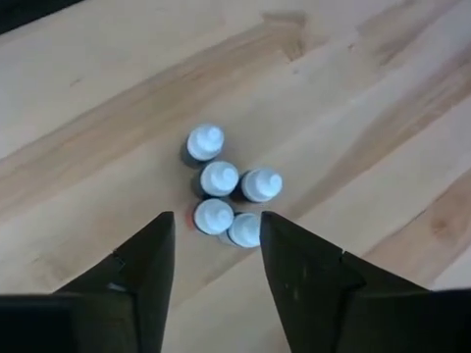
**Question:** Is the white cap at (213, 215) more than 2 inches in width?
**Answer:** No

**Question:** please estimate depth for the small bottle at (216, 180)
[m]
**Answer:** 0.156 metres

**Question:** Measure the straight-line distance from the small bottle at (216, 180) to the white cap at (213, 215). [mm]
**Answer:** 17 millimetres

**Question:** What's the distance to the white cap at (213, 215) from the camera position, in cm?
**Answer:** 15.3 centimetres

